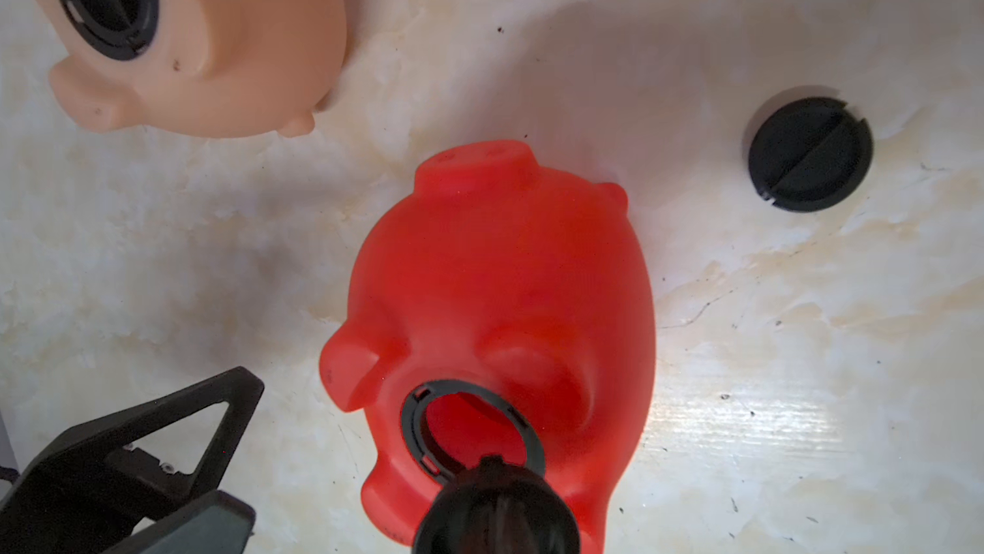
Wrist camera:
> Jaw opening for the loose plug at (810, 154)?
38 mm
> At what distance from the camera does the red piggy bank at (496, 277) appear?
111 mm
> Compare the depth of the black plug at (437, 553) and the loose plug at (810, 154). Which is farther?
The loose plug
